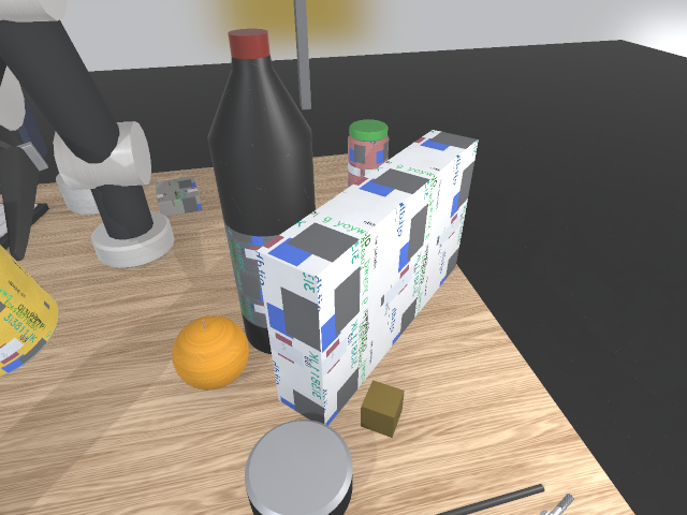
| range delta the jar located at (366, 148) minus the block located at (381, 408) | 29.0 centimeters |
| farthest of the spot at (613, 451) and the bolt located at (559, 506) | The spot at (613, 451) |
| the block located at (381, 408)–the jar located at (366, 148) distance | 41.8 centimeters |
